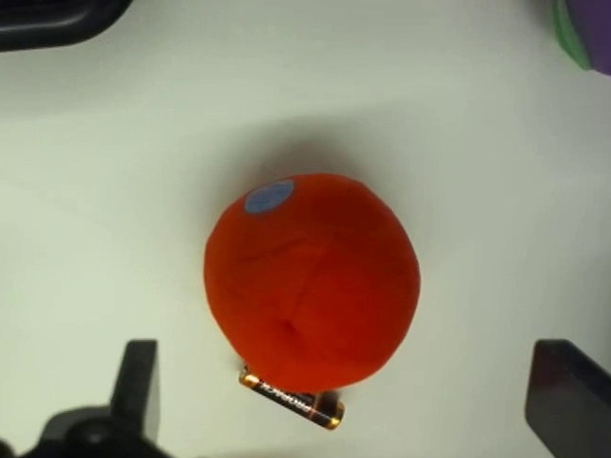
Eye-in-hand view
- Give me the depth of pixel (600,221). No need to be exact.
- 0.31 m.
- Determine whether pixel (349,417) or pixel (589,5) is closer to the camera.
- Pixel (589,5).
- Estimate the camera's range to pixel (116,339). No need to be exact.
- 0.31 m.
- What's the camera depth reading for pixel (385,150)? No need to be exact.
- 0.29 m.
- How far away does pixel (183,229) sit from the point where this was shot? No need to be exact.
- 0.29 m.
